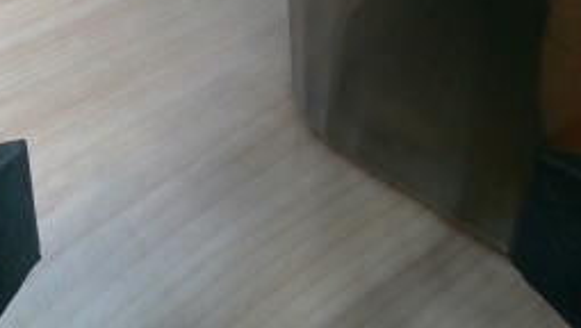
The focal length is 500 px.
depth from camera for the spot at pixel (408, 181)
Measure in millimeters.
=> Approximately 145 millimeters.
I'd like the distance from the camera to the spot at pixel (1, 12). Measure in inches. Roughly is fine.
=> The depth is 7 inches.
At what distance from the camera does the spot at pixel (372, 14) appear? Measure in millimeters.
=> About 97 millimeters.
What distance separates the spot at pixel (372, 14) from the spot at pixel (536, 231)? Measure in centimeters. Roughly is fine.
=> 5 centimeters or so.
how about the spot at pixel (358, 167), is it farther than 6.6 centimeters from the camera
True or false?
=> True.
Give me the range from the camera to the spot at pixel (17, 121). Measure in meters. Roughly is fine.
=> I'd estimate 0.15 meters.
